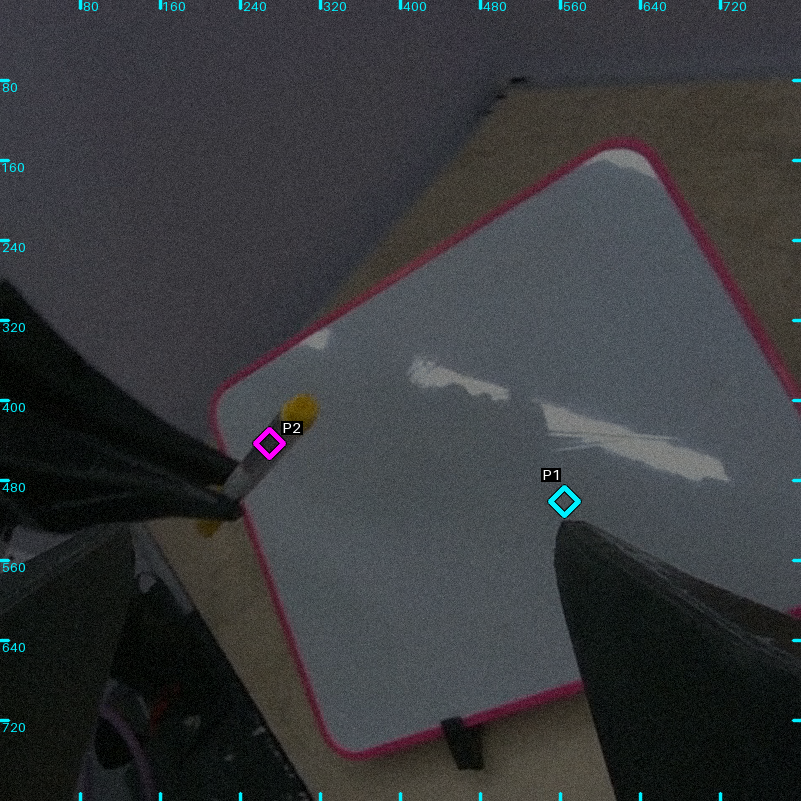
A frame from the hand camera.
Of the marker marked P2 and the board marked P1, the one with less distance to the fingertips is the marker.
